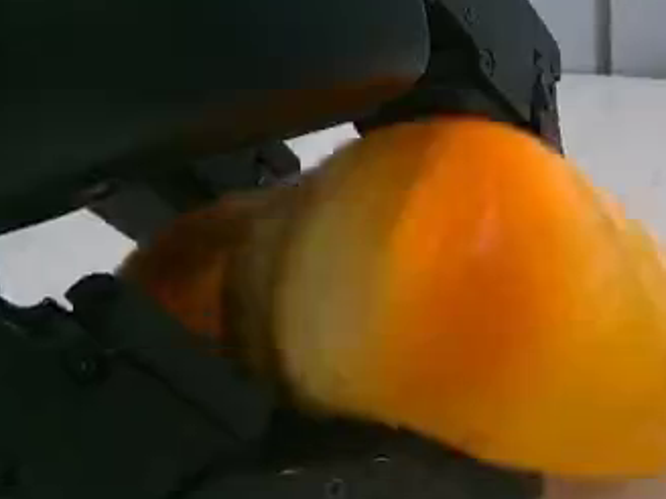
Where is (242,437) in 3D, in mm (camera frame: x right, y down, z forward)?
(-10, 21, 90)

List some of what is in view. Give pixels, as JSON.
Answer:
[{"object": "bread", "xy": [492, 307]}]

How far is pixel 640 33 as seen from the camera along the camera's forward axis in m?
0.43

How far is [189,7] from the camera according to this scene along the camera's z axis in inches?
2.69

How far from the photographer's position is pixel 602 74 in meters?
0.47

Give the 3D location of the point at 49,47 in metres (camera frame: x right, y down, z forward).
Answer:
(-0.021, -0.015, 0.063)

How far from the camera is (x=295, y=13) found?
7.4 cm

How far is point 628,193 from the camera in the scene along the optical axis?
29.6 cm

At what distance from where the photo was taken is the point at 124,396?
8.4 cm

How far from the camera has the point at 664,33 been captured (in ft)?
1.40

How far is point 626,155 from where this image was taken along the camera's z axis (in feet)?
1.10
